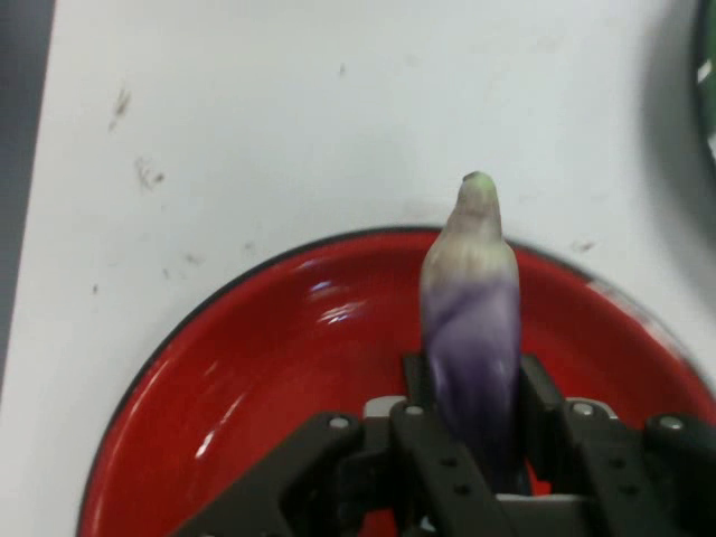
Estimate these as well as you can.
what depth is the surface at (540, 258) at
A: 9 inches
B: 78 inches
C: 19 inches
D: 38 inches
A
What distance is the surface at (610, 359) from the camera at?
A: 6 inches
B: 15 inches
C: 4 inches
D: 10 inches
D
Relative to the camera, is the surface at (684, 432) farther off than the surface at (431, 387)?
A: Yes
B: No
B
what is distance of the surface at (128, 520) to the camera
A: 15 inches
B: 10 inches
B
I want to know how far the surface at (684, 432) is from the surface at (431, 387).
2 inches
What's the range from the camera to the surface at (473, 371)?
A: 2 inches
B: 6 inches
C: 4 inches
B
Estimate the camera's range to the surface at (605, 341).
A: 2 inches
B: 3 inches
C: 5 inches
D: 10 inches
D
